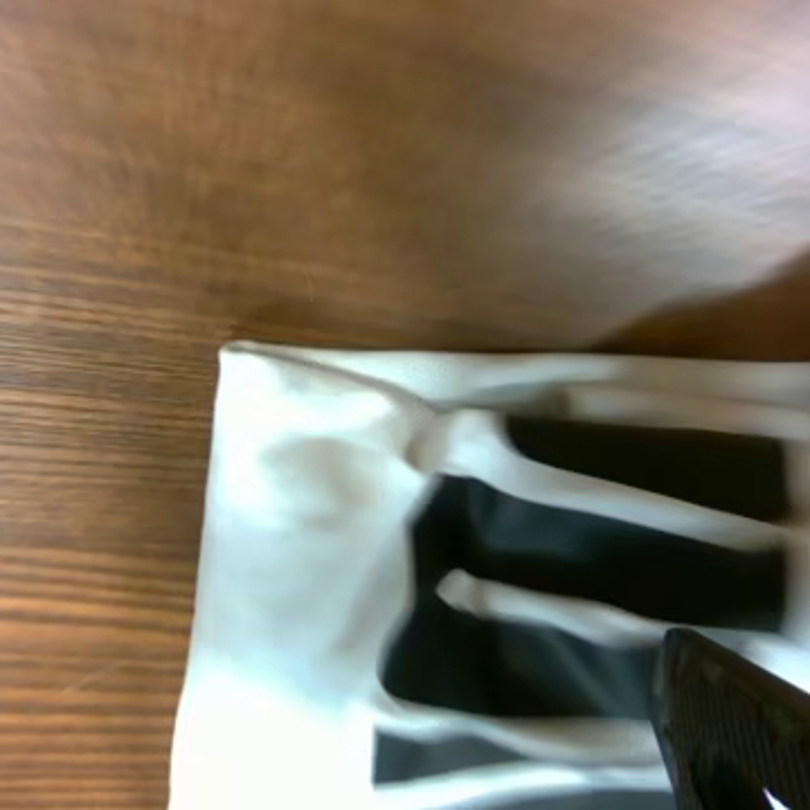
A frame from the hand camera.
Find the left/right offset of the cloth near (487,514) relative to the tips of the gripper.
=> Estimate: 3.7 centimeters right.
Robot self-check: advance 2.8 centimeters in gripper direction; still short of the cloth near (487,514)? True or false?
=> True
